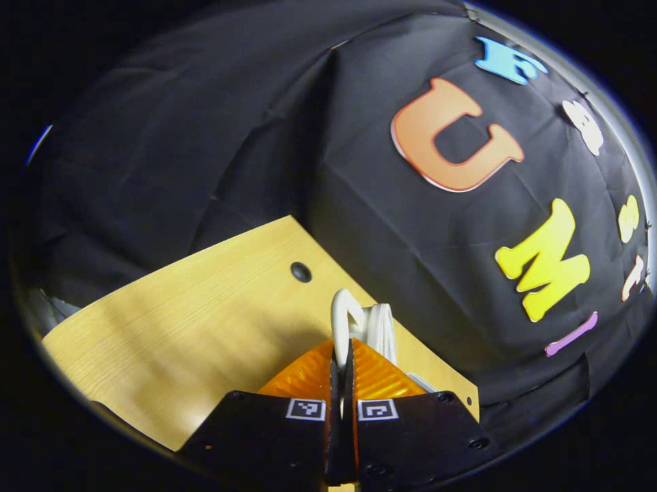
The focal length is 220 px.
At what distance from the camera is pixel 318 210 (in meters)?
0.524

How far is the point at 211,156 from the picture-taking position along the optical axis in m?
0.428

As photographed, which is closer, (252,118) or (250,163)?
(252,118)

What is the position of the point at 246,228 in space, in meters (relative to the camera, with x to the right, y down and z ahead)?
(-0.244, -0.059, 0.612)

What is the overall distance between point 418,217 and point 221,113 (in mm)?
523

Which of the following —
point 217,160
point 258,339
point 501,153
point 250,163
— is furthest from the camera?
point 250,163

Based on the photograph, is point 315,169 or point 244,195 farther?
point 244,195

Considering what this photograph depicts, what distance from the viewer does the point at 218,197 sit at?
22.39 inches

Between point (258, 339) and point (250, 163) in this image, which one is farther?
point (250, 163)

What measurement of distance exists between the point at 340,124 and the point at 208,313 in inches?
19.14

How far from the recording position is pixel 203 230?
588 millimetres

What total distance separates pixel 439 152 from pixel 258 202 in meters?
0.481

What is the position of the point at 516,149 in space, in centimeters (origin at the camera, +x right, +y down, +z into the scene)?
(43.5, -26.7, 31.5)

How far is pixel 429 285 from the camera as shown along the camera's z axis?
1.629 ft

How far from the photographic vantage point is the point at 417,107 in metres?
0.364

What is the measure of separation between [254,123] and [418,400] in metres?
0.578

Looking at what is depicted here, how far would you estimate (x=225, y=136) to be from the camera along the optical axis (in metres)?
0.405

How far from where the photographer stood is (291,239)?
1.606 feet

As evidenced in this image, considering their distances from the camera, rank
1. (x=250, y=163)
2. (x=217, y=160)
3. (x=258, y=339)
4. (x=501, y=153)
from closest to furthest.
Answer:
(x=258, y=339), (x=501, y=153), (x=217, y=160), (x=250, y=163)

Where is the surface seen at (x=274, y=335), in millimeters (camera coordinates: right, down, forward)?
(-80, 146, 284)

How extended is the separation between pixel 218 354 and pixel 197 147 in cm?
47.4

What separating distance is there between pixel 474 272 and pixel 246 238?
523 millimetres

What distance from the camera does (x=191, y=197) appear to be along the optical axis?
48.2 centimetres
